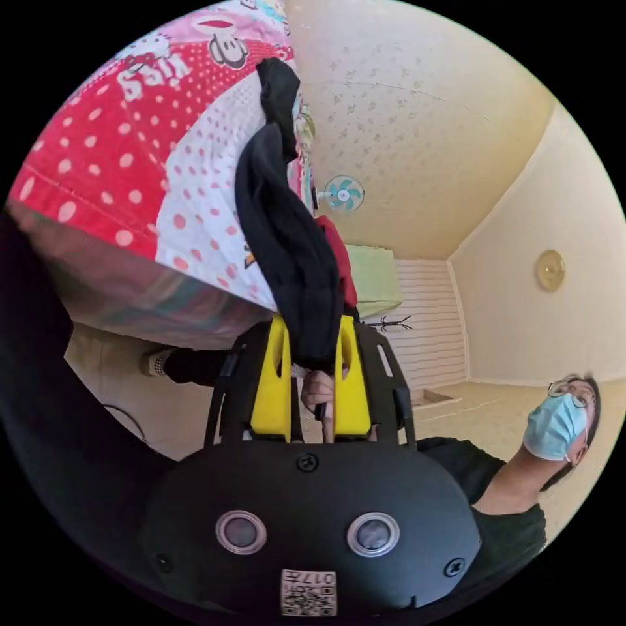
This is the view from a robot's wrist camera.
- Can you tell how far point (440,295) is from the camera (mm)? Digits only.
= 2550
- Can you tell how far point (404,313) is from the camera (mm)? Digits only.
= 2520
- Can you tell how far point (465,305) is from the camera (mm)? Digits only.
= 2293
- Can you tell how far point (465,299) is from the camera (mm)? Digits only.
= 2284
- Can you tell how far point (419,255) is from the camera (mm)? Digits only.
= 2594
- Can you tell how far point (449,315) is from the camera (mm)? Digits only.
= 2468
